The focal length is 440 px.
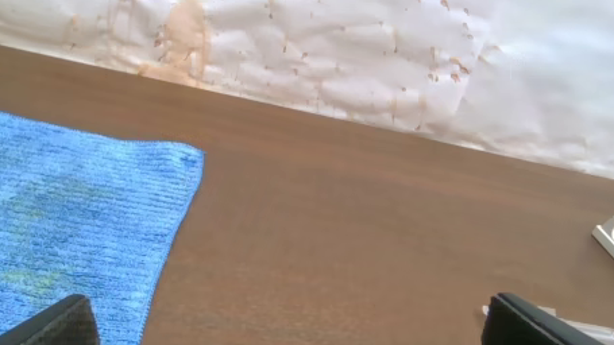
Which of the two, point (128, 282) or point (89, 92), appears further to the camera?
point (89, 92)

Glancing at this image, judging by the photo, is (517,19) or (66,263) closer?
(66,263)

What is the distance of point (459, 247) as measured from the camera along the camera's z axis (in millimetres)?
435

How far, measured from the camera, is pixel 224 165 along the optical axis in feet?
1.456

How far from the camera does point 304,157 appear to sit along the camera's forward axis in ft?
1.643

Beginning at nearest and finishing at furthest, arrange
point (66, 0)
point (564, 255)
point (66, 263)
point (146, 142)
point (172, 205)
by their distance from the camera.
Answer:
point (66, 263)
point (172, 205)
point (146, 142)
point (564, 255)
point (66, 0)

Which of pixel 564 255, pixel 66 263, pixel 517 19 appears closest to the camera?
pixel 66 263

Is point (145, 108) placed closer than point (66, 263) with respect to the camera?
No

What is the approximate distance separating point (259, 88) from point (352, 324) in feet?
1.208

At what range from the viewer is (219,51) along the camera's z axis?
568mm

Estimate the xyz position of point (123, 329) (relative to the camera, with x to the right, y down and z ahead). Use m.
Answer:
(-0.112, 0.096, 0.261)

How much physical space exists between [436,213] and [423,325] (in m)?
0.163

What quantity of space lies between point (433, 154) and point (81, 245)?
446mm

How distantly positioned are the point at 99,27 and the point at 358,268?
44.5 cm

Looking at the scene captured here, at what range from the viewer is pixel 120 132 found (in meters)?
0.441

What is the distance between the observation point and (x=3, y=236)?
11.47 inches

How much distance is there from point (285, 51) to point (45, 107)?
0.294 metres

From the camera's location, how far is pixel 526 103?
626 millimetres

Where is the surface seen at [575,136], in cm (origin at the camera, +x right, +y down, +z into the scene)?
(38.8, -5.2, 65.6)

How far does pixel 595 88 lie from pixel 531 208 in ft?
0.731

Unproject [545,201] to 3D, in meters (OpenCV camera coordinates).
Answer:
(0.296, 0.036, 0.564)

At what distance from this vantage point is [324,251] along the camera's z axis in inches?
14.76

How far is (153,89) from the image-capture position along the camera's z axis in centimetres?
54.1
